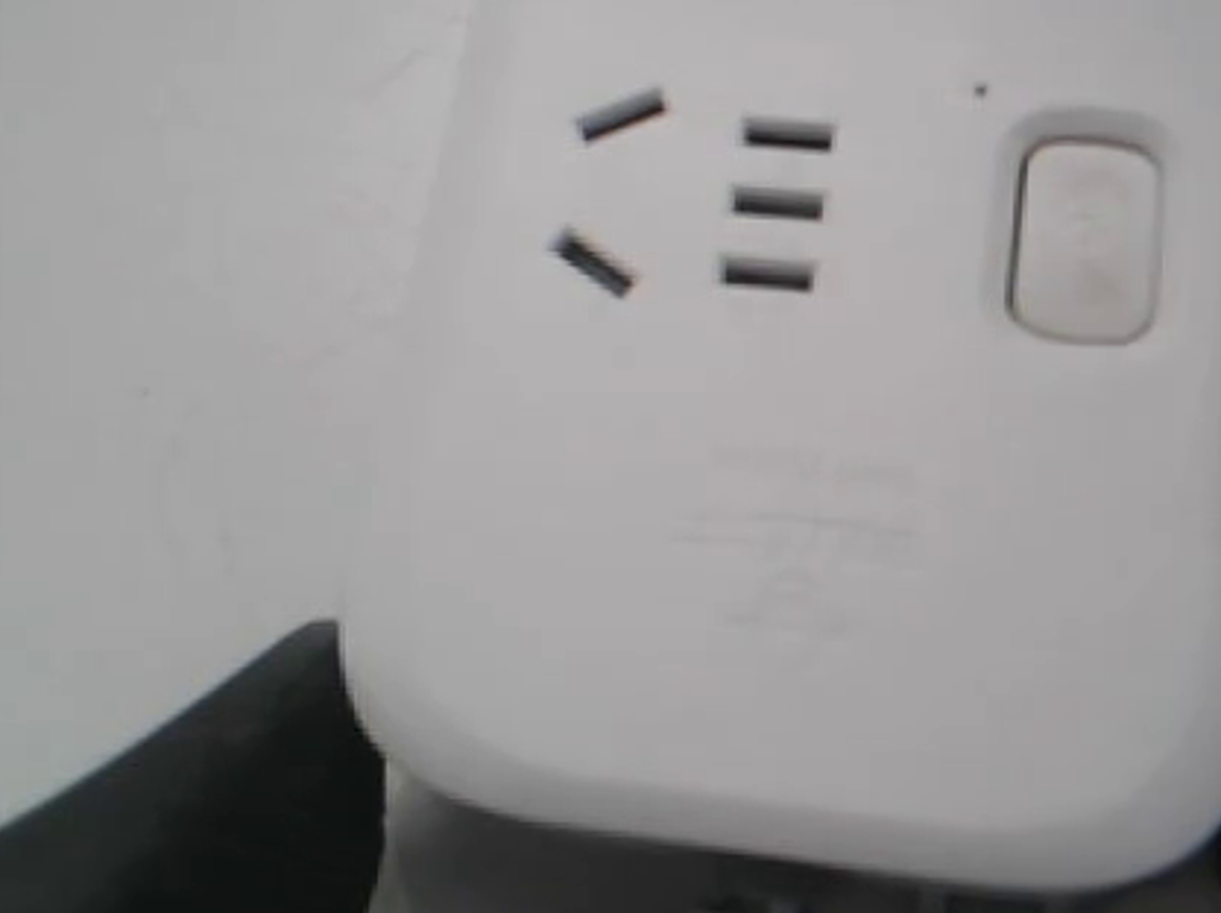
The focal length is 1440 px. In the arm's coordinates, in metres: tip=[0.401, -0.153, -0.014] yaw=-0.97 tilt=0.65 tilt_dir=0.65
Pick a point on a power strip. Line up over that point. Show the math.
Power strip: at (821, 522)
Where the gripper would land: (813, 781)
Error right in the image ≈ 0.001 m
Error up in the image ≈ 0.016 m
Image right, in the arm's axes = (cos(yaw), sin(yaw)) = (cos(-0.97), sin(-0.97)) = (0.565, -0.825)
Image up, in the arm's axes = (-sin(yaw), cos(yaw)) = (0.825, 0.565)
Move = error right × image right + error up × image up = 0.001 × (0.565, -0.825) + 0.016 × (0.825, 0.565) = (0.014, 0.008) m
New position = tip + move = (0.401, -0.153) + (0.014, 0.008) = (0.415, -0.145) m
Distance to move = √(0.014² + 0.008²) = 0.016 m
Lined up before the move (within 0.02 m)? 0.016 < 0.02, so yes
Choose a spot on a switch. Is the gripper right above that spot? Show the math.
Switch: at (1087, 241)
Where the gripper would land: (813, 781)
Error right in the image ≈ 0.021 m
Error up in the image ≈ 0.038 m
Image right, in the arm's axes = (cos(yaw), sin(yaw)) = (cos(-0.97), sin(-0.97)) = (0.565, -0.825)
Image up, in the arm's axes = (-sin(yaw), cos(yaw)) = (0.825, 0.565)
Move = error right × image right + error up × image up = 0.021 × (0.565, -0.825) + 0.038 × (0.825, 0.565) = (0.043, 0.004) m
New position = tip + move = (0.401, -0.153) + (0.043, 0.004) = (0.444, -0.149) m
Distance to move = √(0.043² + 0.004²) = 0.043 m
Lined up (within 0.02 m)? 0.043 ≥ 0.02, so no
